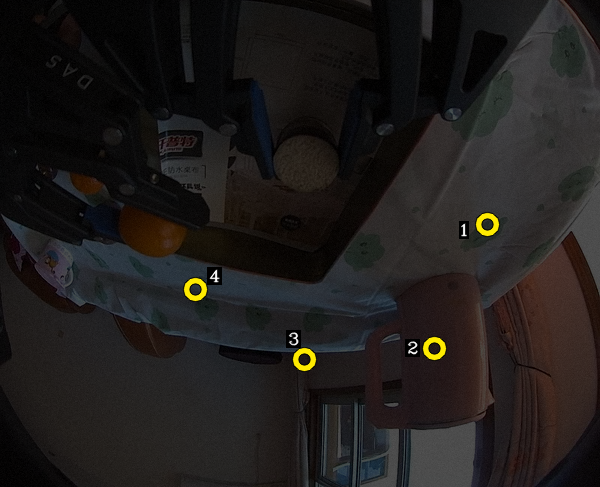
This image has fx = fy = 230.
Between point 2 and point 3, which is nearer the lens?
Point 2
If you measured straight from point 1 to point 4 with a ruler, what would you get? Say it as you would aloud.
Sixteen inches
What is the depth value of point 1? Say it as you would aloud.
Eight inches
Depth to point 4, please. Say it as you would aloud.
Thirteen inches
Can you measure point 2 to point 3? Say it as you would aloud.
Eighty-five inches
